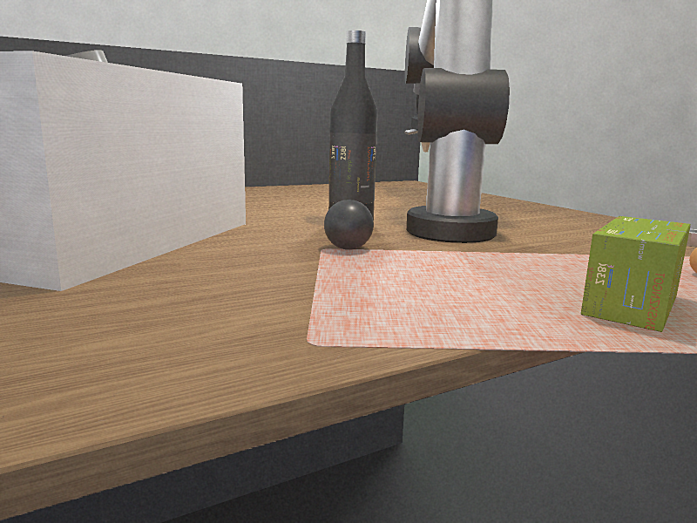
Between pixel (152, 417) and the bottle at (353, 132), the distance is 60 cm.
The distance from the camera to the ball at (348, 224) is 67 cm.
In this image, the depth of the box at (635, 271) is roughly 45 cm.
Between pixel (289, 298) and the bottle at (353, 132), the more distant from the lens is the bottle at (353, 132).
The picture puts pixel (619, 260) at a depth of 46 cm.
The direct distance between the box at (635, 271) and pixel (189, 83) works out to 56 cm.
